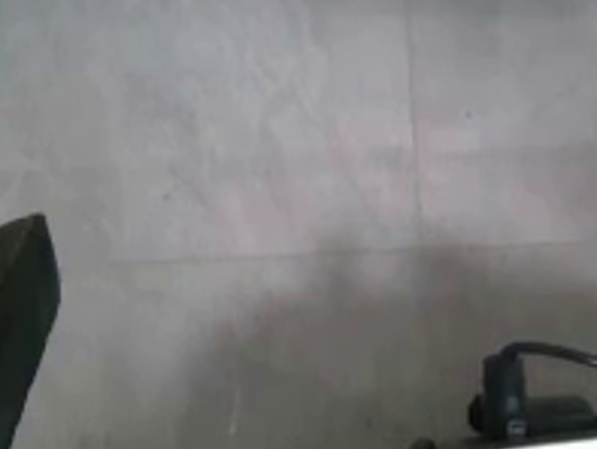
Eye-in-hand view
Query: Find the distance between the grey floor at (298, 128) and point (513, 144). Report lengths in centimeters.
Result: About 17.4 centimeters.
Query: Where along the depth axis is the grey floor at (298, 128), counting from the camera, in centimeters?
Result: Maybe 77.5 centimeters.
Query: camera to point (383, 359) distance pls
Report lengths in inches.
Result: 30.3 inches, roughly.
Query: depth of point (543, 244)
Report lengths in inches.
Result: Looks like 31.0 inches.
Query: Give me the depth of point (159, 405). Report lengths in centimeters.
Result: Roughly 75.2 centimeters from the viewpoint.
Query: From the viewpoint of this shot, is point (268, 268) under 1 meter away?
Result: Yes.
